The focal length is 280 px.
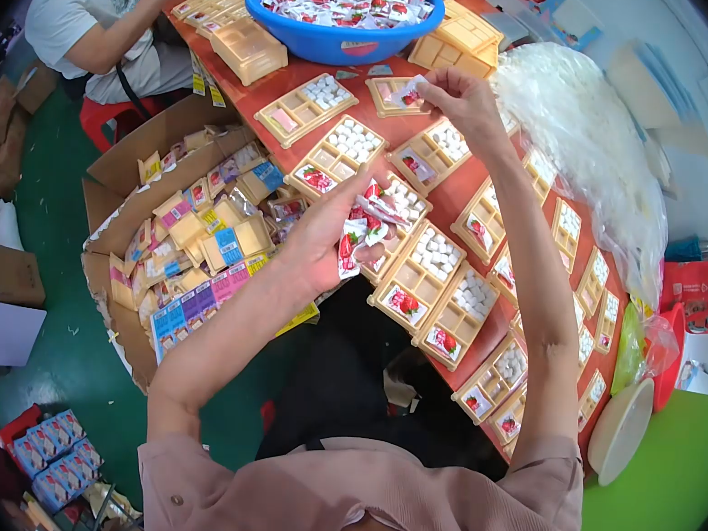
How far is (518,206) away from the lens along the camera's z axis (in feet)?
0.846

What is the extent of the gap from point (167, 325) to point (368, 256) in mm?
453

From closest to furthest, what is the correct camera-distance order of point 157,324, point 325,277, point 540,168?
point 325,277 → point 540,168 → point 157,324

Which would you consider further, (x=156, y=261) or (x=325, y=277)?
(x=156, y=261)

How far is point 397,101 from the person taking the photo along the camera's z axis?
0.312 metres

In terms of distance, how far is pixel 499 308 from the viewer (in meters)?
0.380

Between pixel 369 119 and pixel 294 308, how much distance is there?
0.296 meters

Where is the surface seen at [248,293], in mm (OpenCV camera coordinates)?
(-97, 25, 244)

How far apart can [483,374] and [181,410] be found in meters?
0.396

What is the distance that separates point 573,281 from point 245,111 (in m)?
0.645

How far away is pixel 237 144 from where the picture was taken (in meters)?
0.521

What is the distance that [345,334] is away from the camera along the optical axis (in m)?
0.505

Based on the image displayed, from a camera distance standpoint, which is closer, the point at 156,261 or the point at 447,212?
the point at 447,212

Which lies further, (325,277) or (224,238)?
(224,238)

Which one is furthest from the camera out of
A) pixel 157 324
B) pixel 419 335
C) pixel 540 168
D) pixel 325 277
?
pixel 157 324

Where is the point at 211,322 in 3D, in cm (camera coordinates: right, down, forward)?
(-14.1, 5.6, 24.7)

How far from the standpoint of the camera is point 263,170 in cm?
50.9

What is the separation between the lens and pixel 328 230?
24.1cm

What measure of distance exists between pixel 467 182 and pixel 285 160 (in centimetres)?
26.4

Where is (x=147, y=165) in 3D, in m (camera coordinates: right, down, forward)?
(-0.674, -0.329, 0.685)

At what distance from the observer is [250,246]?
50.7 cm

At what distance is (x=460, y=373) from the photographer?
0.360m

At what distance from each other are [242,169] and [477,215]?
43.1cm
